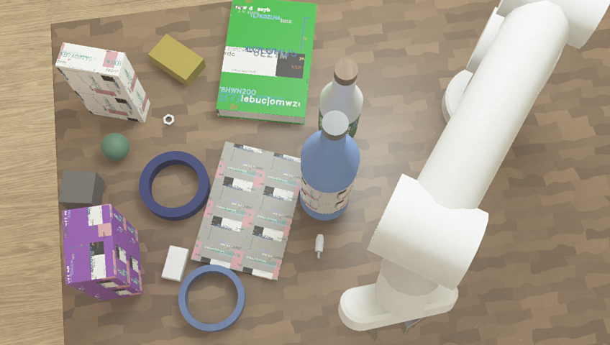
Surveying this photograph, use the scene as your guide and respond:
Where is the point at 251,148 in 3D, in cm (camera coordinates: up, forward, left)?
(3.7, 105.3, 8.3)

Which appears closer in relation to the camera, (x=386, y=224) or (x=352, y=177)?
(x=386, y=224)

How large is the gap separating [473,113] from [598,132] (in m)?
0.472

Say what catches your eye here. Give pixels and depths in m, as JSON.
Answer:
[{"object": "book", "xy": [267, 61], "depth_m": 1.076}, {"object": "block", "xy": [177, 60], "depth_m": 1.080}]

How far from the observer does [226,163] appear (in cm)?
104.5

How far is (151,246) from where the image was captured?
1015 millimetres

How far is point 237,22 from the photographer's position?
109.6cm

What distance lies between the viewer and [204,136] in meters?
1.069

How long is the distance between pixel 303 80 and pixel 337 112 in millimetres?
320

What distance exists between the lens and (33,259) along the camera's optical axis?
192.4 centimetres

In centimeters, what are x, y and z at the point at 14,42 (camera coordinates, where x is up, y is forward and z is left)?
(40.8, 213.2, 91.3)

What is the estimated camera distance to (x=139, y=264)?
99.9 cm

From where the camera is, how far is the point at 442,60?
1.115m

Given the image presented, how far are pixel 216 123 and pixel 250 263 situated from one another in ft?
0.764

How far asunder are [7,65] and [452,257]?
6.025 feet

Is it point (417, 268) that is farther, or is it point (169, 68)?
point (169, 68)

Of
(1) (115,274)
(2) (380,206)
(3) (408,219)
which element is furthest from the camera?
(2) (380,206)

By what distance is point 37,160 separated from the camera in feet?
6.607
